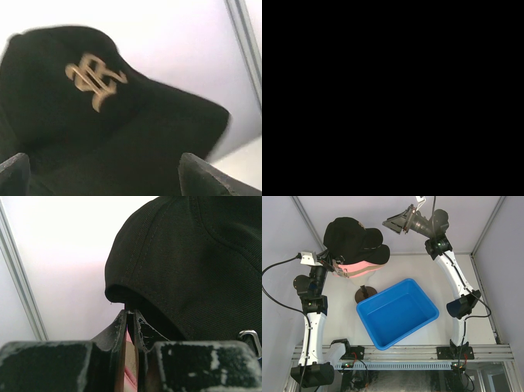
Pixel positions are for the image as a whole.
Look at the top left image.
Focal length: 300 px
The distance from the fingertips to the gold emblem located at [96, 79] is 13.7 centimeters.
